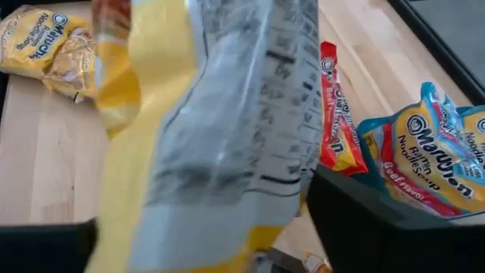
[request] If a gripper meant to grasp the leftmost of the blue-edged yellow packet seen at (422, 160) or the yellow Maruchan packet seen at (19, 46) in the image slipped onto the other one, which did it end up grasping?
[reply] The blue-edged yellow packet
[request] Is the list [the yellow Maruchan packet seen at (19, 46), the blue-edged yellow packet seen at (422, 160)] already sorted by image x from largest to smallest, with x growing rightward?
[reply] No
